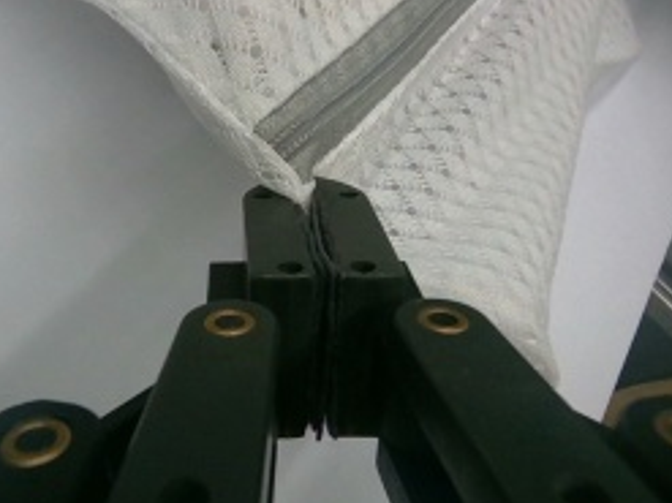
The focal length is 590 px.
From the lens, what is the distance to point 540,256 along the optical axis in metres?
0.170

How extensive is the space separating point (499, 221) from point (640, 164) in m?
0.137

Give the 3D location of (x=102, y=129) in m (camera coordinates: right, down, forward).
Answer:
(-0.068, -0.036, 0.165)

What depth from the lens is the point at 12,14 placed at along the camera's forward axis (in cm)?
16.8

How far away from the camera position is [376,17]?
19.0 cm

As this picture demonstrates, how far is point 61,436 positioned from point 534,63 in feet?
0.656

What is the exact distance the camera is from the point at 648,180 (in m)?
0.269

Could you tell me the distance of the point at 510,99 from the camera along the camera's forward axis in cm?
19.8

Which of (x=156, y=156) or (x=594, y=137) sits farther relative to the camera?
(x=594, y=137)

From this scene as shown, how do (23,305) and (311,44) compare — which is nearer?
(23,305)

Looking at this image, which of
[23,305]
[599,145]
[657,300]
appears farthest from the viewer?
[657,300]

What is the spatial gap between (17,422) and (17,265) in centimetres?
9.4

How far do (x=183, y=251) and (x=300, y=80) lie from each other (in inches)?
2.25

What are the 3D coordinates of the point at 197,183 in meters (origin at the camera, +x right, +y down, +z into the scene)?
(-0.042, -0.020, 0.172)

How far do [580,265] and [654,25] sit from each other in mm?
180

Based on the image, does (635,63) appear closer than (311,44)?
No

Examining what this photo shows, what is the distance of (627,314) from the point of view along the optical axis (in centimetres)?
22.7

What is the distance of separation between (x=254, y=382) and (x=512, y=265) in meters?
0.110

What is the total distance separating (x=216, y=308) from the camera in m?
0.080

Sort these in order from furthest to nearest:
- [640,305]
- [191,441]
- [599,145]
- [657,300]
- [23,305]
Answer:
1. [657,300]
2. [599,145]
3. [640,305]
4. [23,305]
5. [191,441]

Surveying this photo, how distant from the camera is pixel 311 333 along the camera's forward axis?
8.8 cm

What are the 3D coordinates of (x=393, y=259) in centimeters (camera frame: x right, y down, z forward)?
(0.8, 0.1, 9.2)

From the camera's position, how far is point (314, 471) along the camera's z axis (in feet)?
0.495
